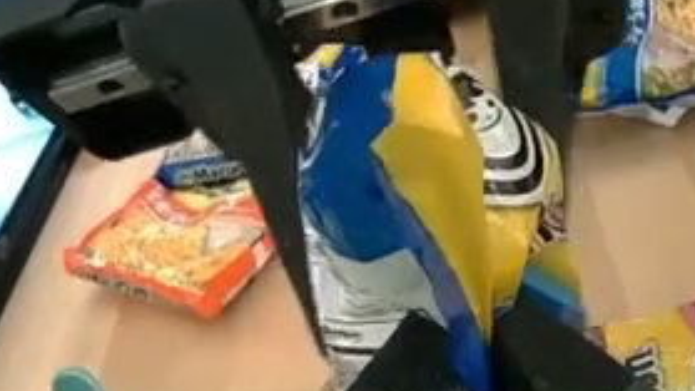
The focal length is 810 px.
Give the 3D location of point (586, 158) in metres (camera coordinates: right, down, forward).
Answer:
(0.128, -0.020, 0.426)

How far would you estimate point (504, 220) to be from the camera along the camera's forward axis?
0.104 metres

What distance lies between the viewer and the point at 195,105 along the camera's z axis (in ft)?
0.585

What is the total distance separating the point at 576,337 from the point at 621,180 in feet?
1.114

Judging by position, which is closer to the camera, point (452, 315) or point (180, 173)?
point (452, 315)

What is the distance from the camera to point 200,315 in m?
0.435

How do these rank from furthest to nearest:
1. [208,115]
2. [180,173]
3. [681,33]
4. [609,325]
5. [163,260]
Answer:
[180,173]
[163,260]
[681,33]
[609,325]
[208,115]

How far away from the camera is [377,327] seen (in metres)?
0.100

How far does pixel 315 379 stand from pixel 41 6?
0.247m

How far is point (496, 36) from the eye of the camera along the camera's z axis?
0.158 metres

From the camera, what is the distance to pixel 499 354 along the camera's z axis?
84 millimetres

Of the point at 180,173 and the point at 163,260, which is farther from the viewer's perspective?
the point at 180,173

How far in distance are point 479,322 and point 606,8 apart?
11.4cm

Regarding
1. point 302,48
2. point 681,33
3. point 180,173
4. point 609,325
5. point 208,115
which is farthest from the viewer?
point 180,173

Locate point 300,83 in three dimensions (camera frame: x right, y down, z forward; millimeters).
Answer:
(-11, -26, 185)

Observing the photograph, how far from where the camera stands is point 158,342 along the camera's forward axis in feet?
1.501

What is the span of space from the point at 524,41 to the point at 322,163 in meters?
0.076

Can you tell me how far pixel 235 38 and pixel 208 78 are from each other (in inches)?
0.42

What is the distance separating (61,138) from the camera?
68.0 centimetres

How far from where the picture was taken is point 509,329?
87mm

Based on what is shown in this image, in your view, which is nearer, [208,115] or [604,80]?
[208,115]

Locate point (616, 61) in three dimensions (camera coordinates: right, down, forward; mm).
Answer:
(141, -70, 412)
